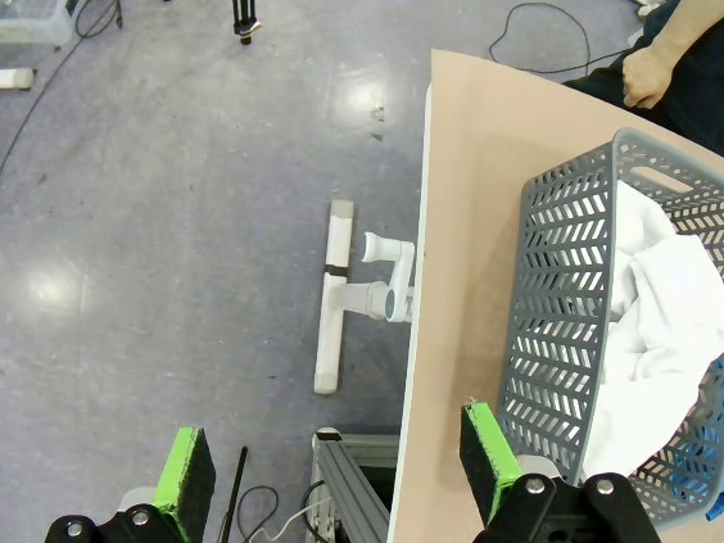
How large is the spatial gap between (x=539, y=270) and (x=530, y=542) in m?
0.299

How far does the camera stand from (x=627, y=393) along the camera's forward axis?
1.041 feet

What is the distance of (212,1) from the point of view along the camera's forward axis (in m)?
1.173

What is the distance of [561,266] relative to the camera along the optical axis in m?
0.324

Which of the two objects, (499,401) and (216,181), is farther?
(216,181)

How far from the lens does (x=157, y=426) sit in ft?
3.686

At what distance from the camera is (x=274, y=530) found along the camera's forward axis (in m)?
1.189

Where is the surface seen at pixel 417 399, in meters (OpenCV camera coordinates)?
(0.046, 0.105, 0.369)

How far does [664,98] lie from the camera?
0.662m

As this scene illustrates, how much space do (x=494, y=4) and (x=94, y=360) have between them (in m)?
1.697

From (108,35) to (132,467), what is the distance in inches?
49.17

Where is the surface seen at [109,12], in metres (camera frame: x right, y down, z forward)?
(-0.746, -0.786, 1.095)

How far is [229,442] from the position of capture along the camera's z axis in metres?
1.169

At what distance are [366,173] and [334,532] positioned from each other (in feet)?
3.158

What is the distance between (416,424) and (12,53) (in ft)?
4.969

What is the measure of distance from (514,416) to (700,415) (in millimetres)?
217

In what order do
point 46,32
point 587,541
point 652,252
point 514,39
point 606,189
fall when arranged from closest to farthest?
point 587,541 → point 606,189 → point 652,252 → point 46,32 → point 514,39

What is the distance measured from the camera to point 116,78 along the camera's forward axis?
1107 mm

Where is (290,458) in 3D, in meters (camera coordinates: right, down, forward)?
(-0.196, 0.519, 1.207)

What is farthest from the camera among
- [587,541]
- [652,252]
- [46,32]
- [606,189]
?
[46,32]

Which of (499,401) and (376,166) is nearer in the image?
(499,401)

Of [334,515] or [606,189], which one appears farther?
[334,515]

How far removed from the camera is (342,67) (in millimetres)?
1263
